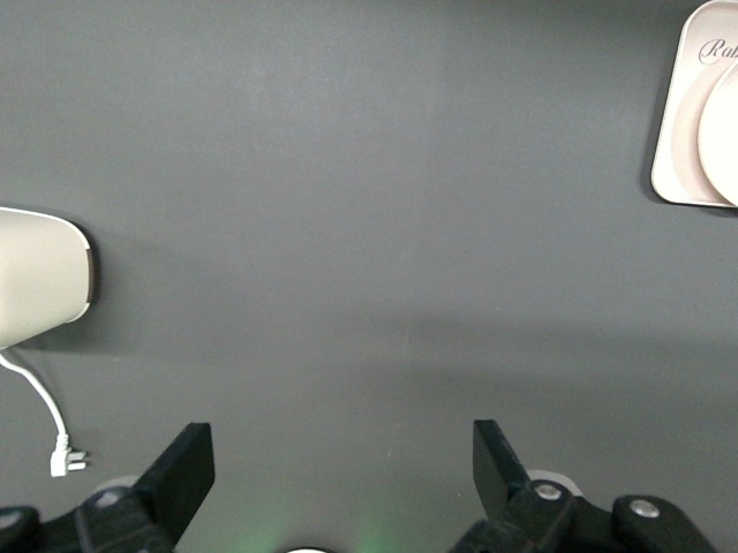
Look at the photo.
Input: distance from camera to point (384,527) (centimeters)?
Output: approx. 64.0 cm
Input: Is it more than 30 cm from the camera to point (128,85)? Write 1 for yes and 0 for no.
Output: 1
Input: Guess how far point (374,114) is from the lens. (in centimeters)
Output: approx. 52.3 cm
